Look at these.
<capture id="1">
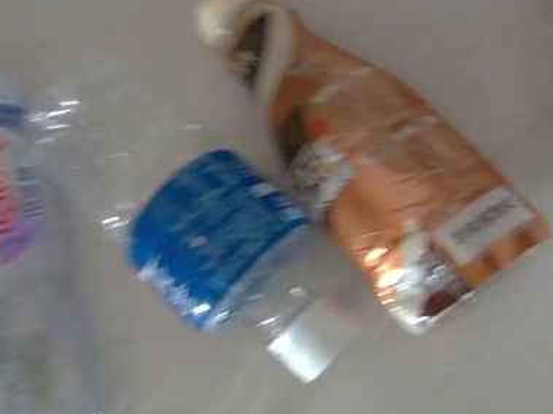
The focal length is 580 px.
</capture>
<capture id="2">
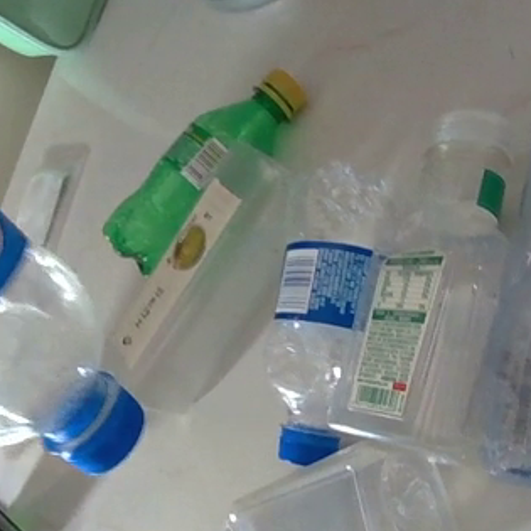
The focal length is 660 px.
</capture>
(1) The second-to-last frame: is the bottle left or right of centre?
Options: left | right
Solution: left
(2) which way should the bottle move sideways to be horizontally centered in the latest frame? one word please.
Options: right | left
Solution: right
